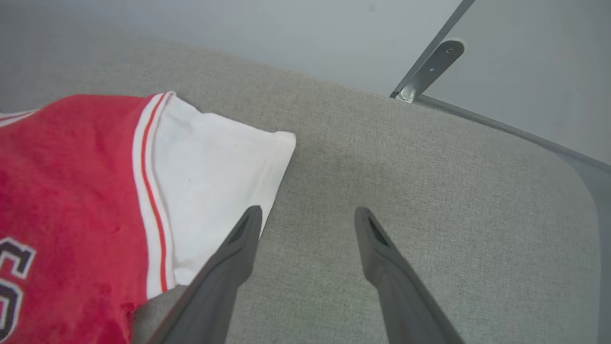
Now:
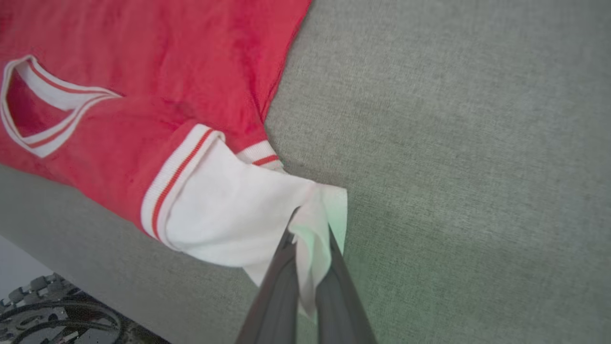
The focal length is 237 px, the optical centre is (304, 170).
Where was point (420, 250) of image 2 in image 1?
out of view
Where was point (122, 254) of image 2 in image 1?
out of view
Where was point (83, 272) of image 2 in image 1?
out of view
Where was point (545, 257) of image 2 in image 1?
out of view
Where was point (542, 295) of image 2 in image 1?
out of view
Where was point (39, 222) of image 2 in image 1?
out of view
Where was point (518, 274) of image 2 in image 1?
out of view
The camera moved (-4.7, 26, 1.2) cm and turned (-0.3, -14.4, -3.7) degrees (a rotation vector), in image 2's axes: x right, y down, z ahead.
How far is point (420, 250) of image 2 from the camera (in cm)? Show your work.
Match in image 1: out of view, so can't triangulate
Estimated depth: about 13.4 cm
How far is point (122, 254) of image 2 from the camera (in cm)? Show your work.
Match in image 1: out of view, so can't triangulate
Estimated depth: about 16.1 cm
